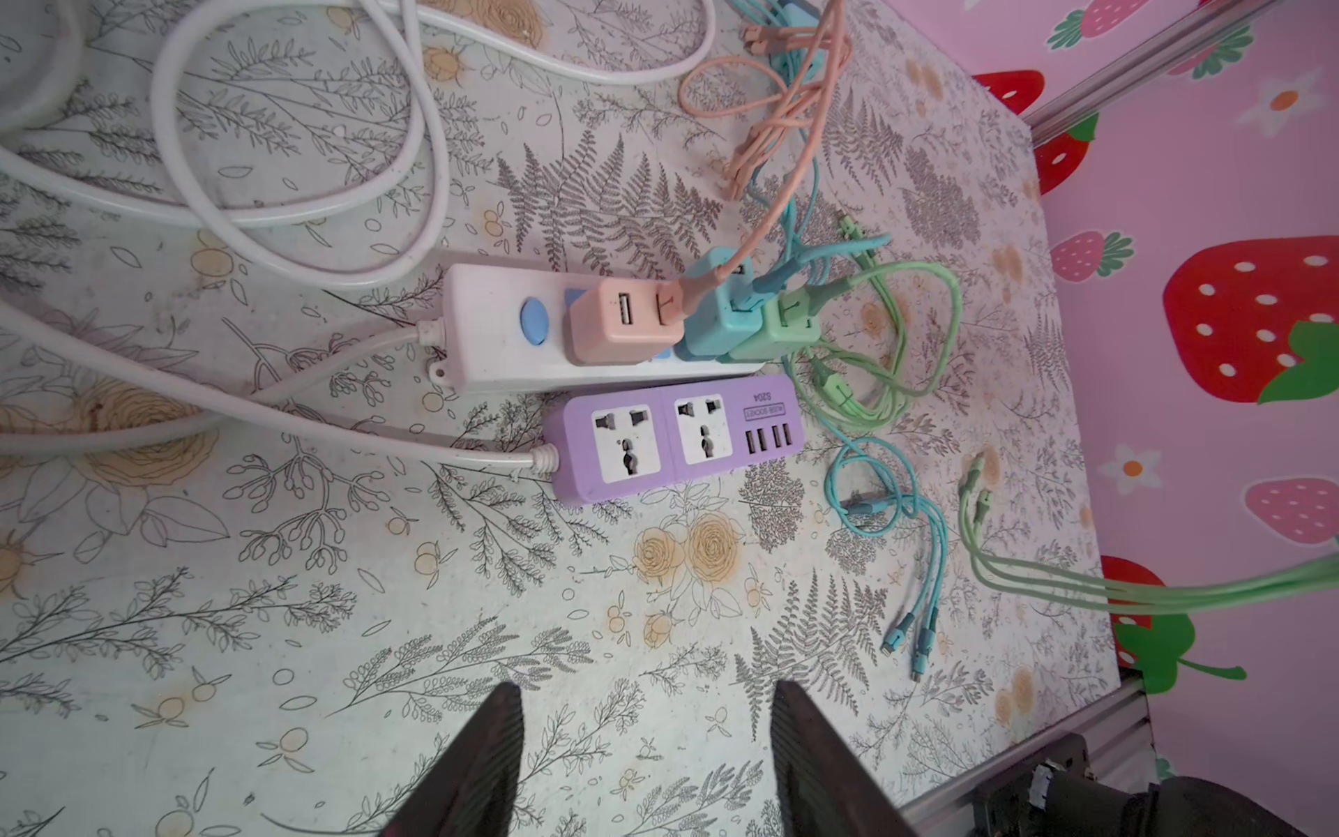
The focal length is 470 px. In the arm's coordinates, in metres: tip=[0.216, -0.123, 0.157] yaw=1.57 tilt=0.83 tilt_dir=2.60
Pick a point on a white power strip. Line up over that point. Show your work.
White power strip: at (492, 326)
Spot straight below the gripper: (487, 620)
Error right in the picture ≈ -0.013 m
Error up in the picture ≈ 0.121 m
Picture right, in the arm's axes = (cos(yaw), sin(yaw)) = (cos(1.57), sin(1.57)) = (0.001, 1.000)
Picture up, in the arm's axes = (-sin(yaw), cos(yaw)) = (-1.000, 0.001)
Move = error right × picture right + error up × picture up = -0.013 × (0.001, 1.000) + 0.121 × (-1.000, 0.001) = (-0.121, -0.013) m
New position = tip + move = (0.216, -0.123) + (-0.121, -0.013) = (0.095, -0.136) m
Distance to move = √((-0.121)² + (-0.013)²) = 0.122 m
Lined up already (within 0.02 m)? 0.122 ≥ 0.02, so no
